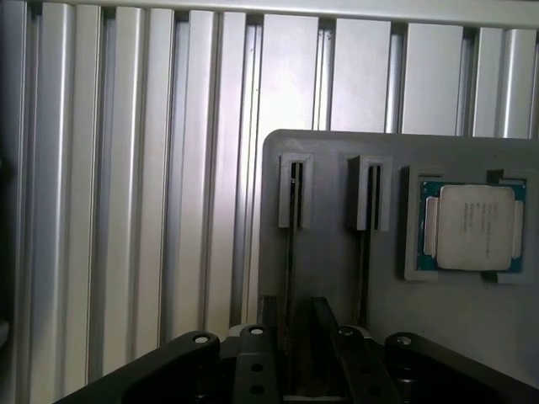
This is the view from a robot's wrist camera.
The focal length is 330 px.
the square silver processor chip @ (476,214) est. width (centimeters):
3.8
